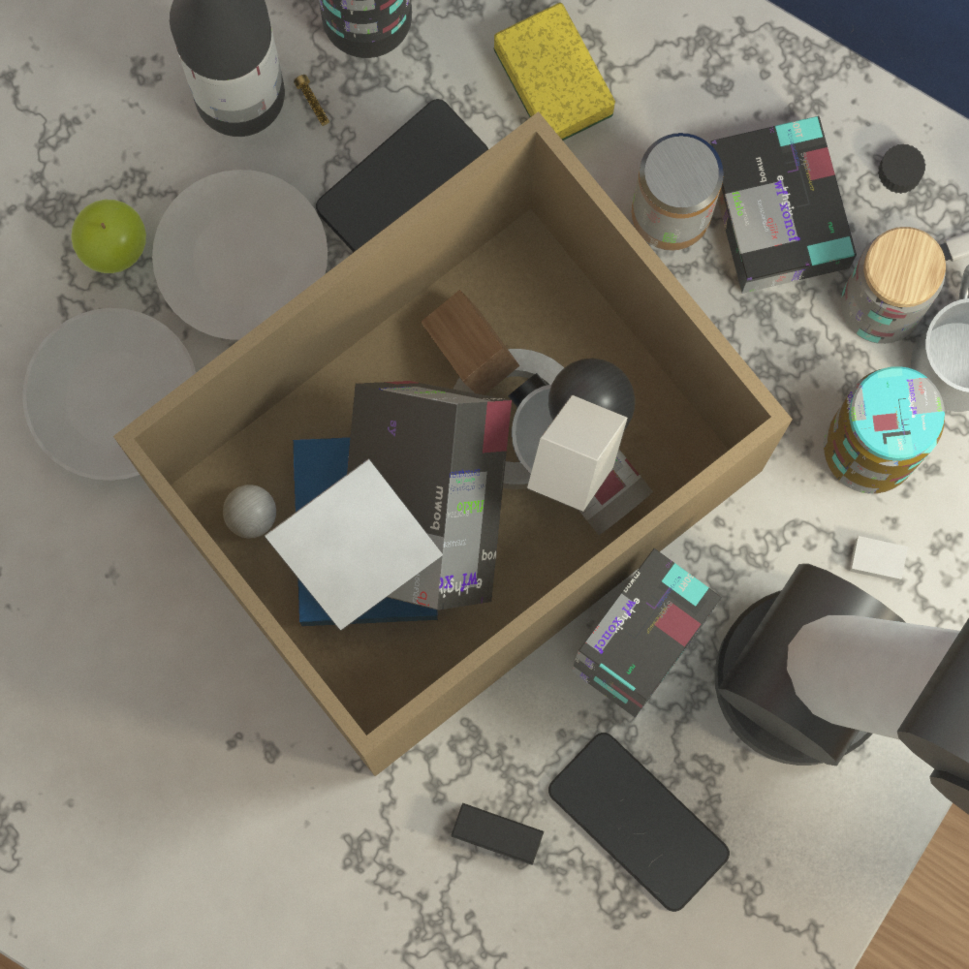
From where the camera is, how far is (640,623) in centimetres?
207.7

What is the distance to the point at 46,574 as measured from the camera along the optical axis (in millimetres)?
2236

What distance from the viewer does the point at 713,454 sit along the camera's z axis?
2251 mm

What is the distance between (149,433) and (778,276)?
1.775 ft

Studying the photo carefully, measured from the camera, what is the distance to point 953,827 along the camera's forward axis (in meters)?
3.00

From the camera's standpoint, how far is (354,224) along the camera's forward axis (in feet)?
7.47

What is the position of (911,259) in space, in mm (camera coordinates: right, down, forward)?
(331, -175, 2142)

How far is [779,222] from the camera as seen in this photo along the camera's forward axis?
223.9cm

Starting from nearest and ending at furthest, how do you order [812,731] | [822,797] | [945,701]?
[945,701] < [812,731] < [822,797]

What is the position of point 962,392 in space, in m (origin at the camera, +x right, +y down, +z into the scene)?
(0.379, -0.073, 2.190)

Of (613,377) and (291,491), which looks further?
(291,491)

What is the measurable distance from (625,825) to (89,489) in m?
0.51

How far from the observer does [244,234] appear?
7.481 feet

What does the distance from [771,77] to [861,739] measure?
56.0 centimetres

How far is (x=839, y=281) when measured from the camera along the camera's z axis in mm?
2279

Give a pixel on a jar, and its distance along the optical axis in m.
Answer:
[893,285], 2.139 m

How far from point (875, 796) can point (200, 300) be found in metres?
0.68

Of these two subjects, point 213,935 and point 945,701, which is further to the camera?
point 213,935

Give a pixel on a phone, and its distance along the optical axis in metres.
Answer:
(639,822), 2.195 metres
